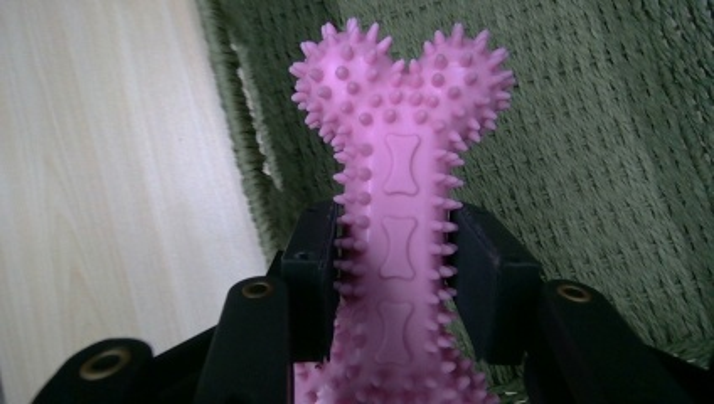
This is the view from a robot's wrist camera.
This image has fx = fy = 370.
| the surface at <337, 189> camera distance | 24.6 cm. |
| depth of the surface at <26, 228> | 26.6 cm. |
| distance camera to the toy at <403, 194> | 7.9 cm. |
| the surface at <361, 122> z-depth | 8.0 cm. |
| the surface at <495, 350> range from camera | 7.2 cm. |
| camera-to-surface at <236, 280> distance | 25.4 cm. |
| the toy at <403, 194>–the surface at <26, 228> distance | 31.5 cm. |
